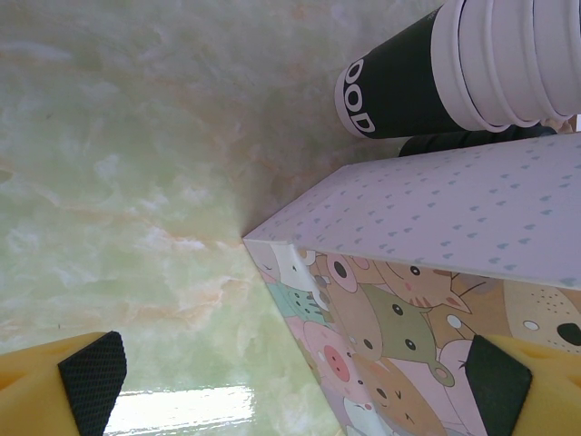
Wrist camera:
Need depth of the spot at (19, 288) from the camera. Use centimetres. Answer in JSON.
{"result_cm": 16.9}
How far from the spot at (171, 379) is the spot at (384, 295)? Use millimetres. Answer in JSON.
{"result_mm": 141}
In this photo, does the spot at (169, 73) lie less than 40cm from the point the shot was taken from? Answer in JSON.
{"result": true}
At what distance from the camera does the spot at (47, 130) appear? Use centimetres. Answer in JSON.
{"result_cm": 17.5}
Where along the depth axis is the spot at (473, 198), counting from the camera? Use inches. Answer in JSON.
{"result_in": 5.9}
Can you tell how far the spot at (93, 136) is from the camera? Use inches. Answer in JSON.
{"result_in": 7.4}
